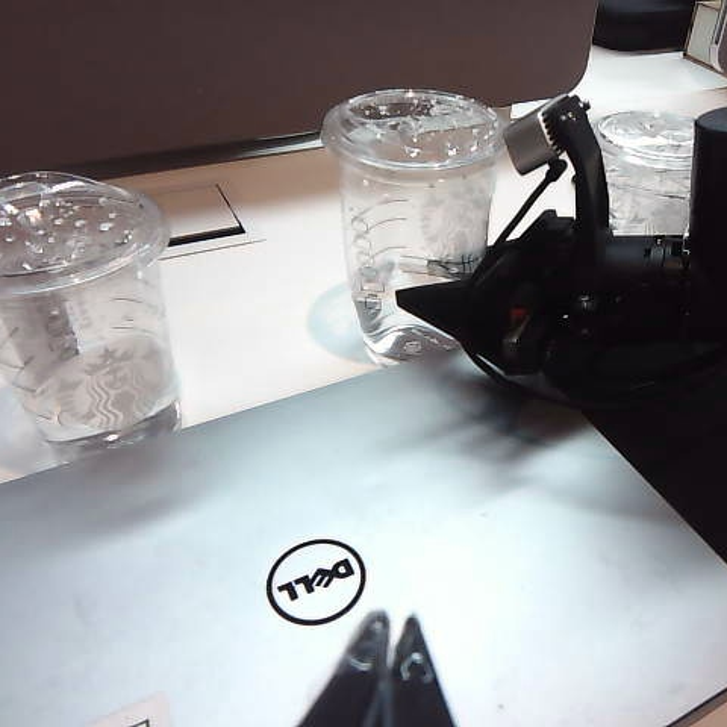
the laptop located at x=197, y=571 distance to camera (inches)	11.3
the laptop located at x=197, y=571 left/right from fingers (inches)	left 4.0
